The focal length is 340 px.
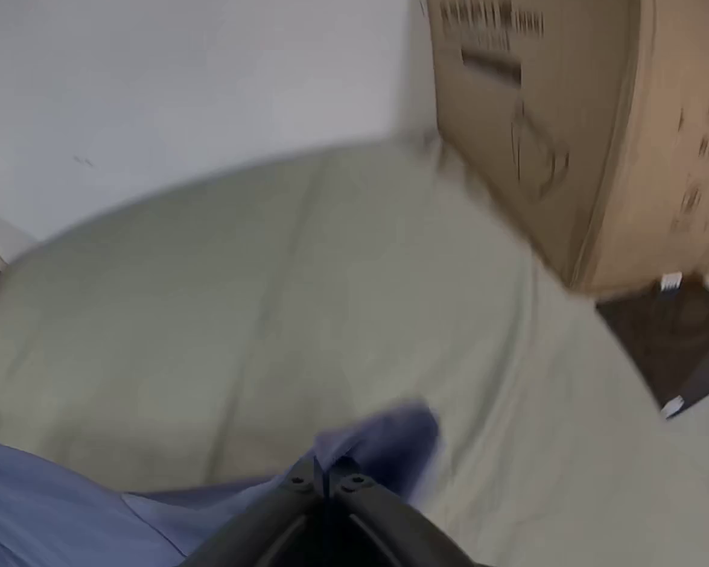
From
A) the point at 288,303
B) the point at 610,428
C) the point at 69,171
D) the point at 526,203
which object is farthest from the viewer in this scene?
the point at 69,171

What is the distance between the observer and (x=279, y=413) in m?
0.302

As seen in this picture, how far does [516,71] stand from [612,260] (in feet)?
0.895

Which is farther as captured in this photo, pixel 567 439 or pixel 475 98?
pixel 475 98

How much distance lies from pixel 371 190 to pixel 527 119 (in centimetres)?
28.7

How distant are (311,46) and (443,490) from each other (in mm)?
822

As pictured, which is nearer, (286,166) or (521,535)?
(521,535)

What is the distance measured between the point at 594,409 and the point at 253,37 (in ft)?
2.844

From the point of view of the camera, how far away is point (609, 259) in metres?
0.330

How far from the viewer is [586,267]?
34.3cm

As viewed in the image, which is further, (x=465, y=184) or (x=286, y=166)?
(x=286, y=166)

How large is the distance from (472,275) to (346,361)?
18.9 cm

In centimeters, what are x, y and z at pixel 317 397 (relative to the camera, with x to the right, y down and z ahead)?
(-3.4, 10.8, 31.1)

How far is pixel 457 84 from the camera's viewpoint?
1.964 feet

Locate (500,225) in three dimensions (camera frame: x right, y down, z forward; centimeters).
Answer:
(21.7, -8.9, 48.0)

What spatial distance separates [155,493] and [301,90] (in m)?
0.801

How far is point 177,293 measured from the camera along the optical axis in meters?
0.457

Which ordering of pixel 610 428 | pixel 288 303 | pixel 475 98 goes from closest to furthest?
1. pixel 610 428
2. pixel 288 303
3. pixel 475 98

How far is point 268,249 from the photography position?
1.647 ft

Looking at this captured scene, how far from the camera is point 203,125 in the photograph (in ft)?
2.380

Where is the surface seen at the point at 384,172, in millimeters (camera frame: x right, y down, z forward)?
(60, -216, 644)

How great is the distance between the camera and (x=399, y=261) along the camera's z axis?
0.441 meters

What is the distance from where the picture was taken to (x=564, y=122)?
321mm
